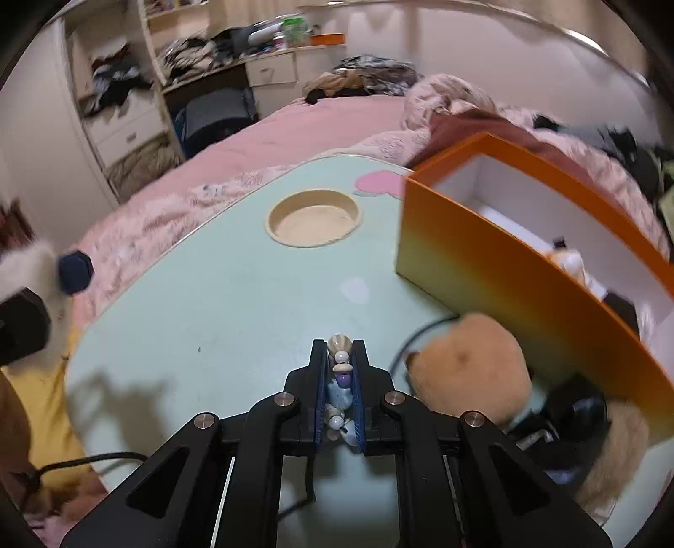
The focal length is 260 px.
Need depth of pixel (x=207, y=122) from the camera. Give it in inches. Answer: 46.7
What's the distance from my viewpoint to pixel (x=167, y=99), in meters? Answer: 1.061
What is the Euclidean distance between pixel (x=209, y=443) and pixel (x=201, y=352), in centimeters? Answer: 9.0
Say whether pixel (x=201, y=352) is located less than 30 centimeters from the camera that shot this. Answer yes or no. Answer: yes
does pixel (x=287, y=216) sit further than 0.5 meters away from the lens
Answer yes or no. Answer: no
